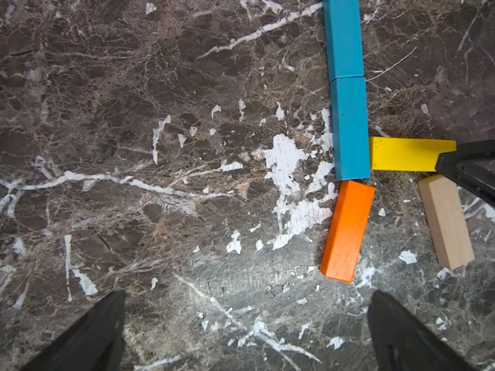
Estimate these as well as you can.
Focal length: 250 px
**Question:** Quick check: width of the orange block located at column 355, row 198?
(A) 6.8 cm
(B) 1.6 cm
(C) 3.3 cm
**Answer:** C

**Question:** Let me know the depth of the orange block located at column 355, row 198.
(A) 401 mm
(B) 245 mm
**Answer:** B

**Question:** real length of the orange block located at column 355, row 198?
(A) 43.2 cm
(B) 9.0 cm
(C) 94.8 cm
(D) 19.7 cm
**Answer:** B

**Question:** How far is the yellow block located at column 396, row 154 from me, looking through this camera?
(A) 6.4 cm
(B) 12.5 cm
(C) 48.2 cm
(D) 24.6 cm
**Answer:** D

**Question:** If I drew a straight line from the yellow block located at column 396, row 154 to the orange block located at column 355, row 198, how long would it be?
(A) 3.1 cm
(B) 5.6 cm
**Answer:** B

